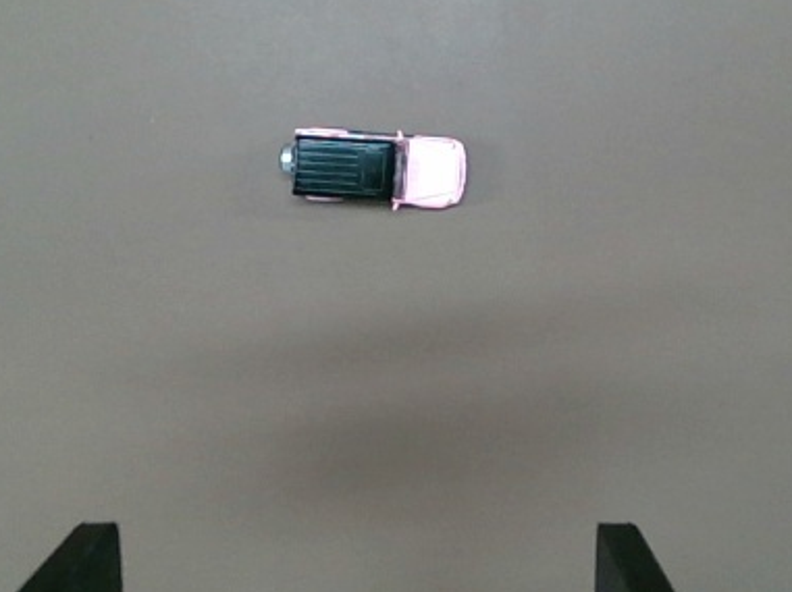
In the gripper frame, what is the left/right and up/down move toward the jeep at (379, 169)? left by 1.3 cm and up by 7.0 cm
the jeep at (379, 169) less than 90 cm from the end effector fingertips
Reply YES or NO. YES
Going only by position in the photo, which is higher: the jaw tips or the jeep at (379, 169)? the jeep at (379, 169)
